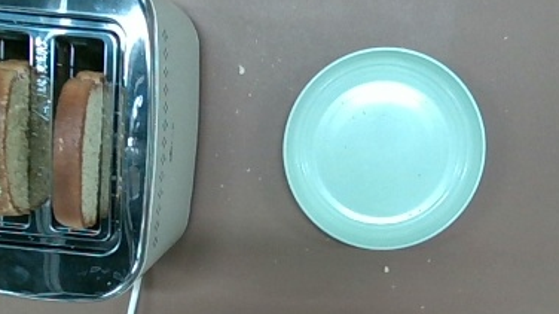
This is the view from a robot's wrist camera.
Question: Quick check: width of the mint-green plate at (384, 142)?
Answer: about 19.8cm

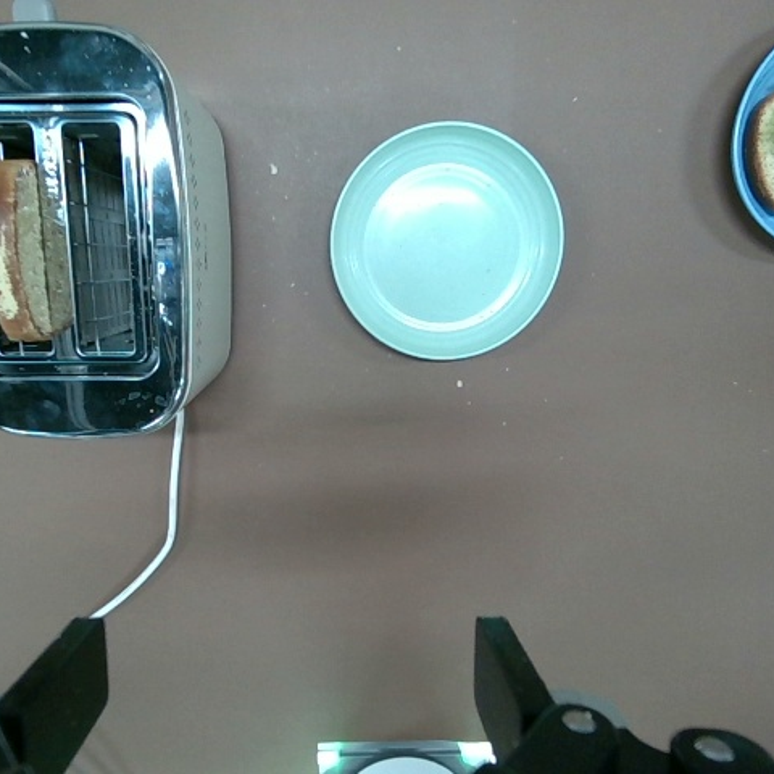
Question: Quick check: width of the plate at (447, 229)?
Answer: about 19.9cm

